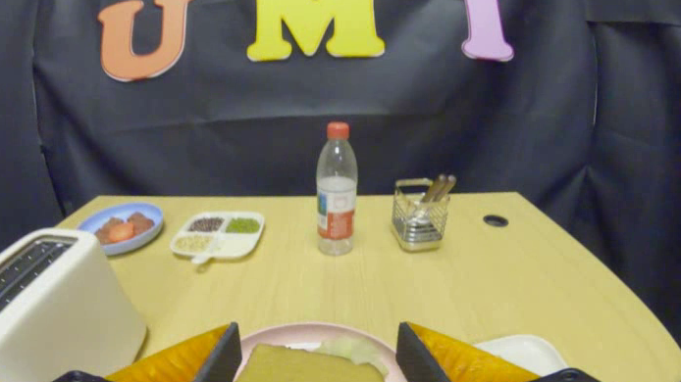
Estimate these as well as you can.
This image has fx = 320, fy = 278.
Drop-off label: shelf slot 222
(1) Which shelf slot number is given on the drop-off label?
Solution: Slot 222.
(2) Give me the range from the camera to the spot at 130,198. (in millimetres) Roughly is fine. Answer in JSON.
Solution: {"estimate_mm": 726}
(3) Of the desk seen at 379,283 and the white divided dish seen at 216,234, which is a longer way from the camera? Answer in JSON.
Solution: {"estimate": "white divided dish"}
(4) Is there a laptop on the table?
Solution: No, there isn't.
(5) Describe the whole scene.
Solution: A light wooden table stands in front of a dark cloth backdrop with large colourful letters on it. On the table are a plastic bottle, a wire basket of utensils, a toaster-like appliance and several plates and dishes, some with food. Two gripper fingers with orange parts reach in from the bottom of the view.
(6) Along the optical axis, what's the offset from the spot at 476,260 to the spot at 204,15? (in millimetres) Roughly is fine. Answer in JSON.
Solution: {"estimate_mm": 173}
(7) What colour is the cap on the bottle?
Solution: Red.
(8) How far apart are the white divided dish seen at 216,234 and the desk seen at 379,283 in real space, point to point? (in millimetres) Roughly is fine. Answer in JSON.
Solution: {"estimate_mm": 307}
